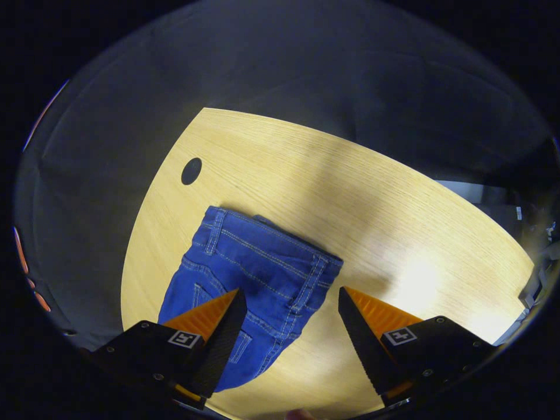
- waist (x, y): [268, 245]
